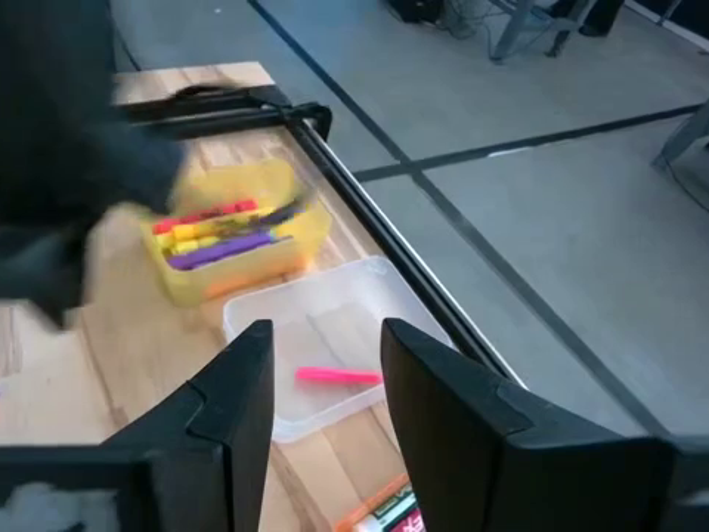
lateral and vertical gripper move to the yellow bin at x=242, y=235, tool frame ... left 6.6 centimetres, down 10.6 centimetres
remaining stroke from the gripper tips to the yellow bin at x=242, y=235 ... 42.0 centimetres
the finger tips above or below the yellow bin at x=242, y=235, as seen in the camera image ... below
